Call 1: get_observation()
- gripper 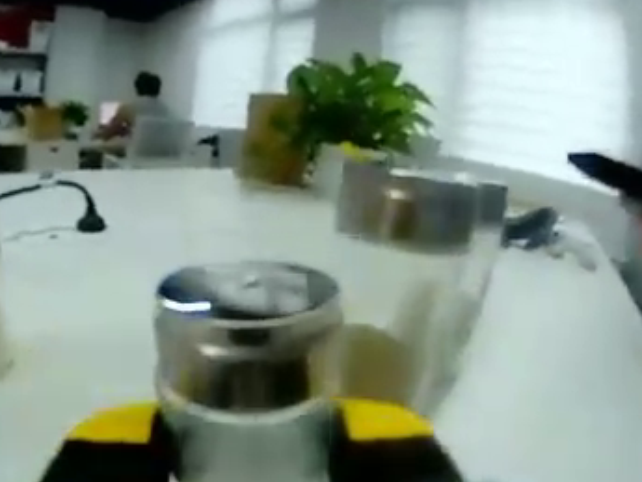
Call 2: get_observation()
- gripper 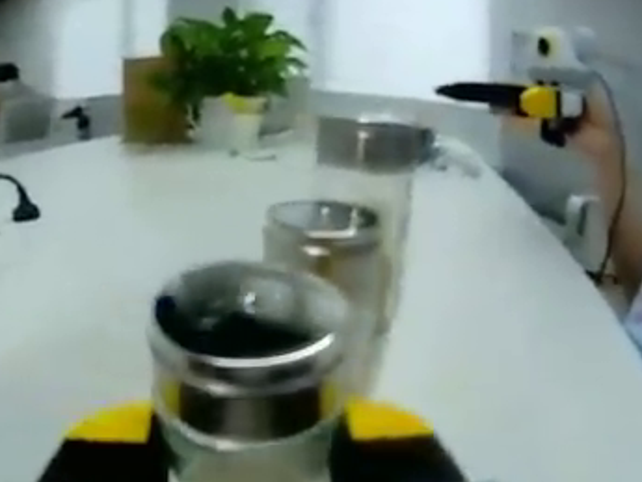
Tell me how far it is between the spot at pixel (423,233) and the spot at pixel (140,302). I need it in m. about 0.30m
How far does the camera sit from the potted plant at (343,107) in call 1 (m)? about 0.87m
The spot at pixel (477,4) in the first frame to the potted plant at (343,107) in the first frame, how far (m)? about 1.97m
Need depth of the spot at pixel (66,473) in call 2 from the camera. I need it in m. about 0.06m
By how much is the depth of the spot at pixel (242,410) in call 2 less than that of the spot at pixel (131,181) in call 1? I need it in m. 0.75m
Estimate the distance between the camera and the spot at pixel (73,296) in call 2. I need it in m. about 0.23m
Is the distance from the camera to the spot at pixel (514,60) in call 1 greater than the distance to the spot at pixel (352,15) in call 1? no
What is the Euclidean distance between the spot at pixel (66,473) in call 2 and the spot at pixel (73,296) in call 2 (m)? about 0.20m
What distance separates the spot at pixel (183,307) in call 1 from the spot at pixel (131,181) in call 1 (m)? about 0.87m
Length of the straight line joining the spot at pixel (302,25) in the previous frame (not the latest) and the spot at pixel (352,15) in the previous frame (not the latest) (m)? about 0.53m
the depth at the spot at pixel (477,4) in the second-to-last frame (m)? about 2.05m
